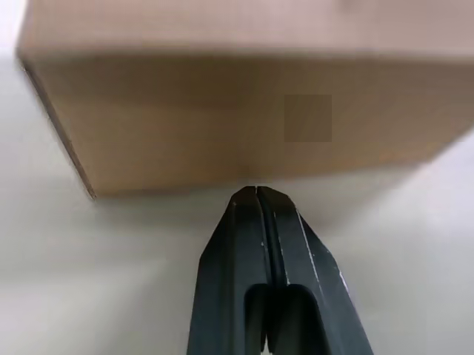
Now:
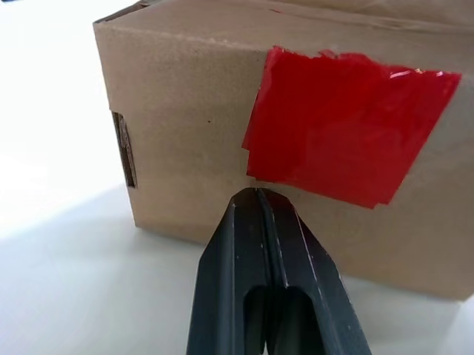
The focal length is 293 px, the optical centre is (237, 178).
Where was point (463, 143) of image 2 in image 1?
out of view
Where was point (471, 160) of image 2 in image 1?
out of view
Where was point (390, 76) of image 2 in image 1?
out of view
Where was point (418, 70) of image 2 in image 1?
out of view
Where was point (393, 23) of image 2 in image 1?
out of view
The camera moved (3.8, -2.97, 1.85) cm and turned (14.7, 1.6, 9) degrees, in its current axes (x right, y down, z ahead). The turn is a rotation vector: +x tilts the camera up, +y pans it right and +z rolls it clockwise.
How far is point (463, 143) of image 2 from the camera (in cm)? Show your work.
Same point in image 1: out of view, so can't triangulate
Depth ≈ 7.0 cm
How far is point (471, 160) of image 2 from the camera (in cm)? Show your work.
Same point in image 1: out of view, so can't triangulate
Depth ≈ 7.3 cm
